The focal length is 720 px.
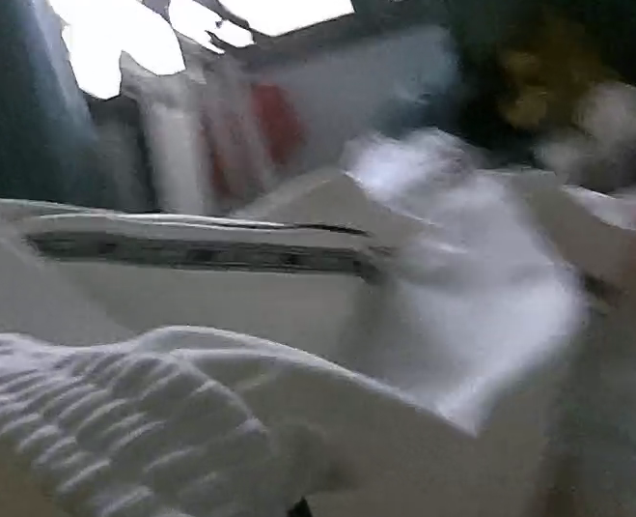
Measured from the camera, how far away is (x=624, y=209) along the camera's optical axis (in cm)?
62.3

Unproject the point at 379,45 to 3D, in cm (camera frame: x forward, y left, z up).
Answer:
(172.7, -15.8, 52.6)

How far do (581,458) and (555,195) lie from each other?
26.5 cm

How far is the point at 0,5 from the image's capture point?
174.0 centimetres

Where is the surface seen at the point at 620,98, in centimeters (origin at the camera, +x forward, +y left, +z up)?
(108.5, -49.2, 27.1)

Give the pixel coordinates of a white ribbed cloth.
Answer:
[115,411]

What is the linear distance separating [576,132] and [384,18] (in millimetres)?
766

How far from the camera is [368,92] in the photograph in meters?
1.734

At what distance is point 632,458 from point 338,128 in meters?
1.470

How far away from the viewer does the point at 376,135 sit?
173.4 centimetres

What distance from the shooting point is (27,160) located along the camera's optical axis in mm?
1780

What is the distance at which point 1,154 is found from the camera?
178.5 cm

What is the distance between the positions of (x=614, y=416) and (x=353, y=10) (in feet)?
5.274

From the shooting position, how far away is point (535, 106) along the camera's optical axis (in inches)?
49.72

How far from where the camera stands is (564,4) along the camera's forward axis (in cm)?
147.5
